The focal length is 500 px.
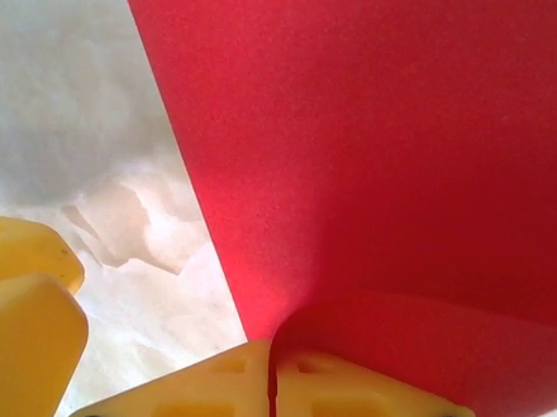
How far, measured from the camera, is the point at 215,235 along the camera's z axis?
10.9 centimetres

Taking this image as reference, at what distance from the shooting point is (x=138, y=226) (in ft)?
0.415

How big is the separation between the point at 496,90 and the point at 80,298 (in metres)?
0.148

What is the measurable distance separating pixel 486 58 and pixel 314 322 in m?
0.055

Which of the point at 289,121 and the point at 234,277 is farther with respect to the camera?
the point at 234,277

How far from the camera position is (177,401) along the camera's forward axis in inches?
2.81

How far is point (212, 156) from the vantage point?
0.323ft

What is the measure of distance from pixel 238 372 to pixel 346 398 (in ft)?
0.057

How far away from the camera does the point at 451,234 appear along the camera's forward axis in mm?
77

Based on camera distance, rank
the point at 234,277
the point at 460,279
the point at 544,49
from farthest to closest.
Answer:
1. the point at 234,277
2. the point at 460,279
3. the point at 544,49

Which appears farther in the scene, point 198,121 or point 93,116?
point 93,116

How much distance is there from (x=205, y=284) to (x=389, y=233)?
0.181ft

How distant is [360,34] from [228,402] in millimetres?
55

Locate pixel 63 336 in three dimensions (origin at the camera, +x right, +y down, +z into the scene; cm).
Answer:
(-3.9, 2.3, 9.2)

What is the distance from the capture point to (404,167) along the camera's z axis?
0.076 metres

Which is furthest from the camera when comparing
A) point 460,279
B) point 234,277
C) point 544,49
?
point 234,277

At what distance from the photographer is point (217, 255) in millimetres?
115

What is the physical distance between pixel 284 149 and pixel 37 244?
5.2 cm

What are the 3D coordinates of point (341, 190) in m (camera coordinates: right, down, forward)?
(0.011, -0.003, 0.084)

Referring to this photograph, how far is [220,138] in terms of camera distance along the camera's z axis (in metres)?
0.095

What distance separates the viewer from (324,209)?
8.7 cm

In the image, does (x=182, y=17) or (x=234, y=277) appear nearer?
(x=182, y=17)

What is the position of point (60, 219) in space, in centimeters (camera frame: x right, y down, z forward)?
(-6.6, 0.3, 14.9)
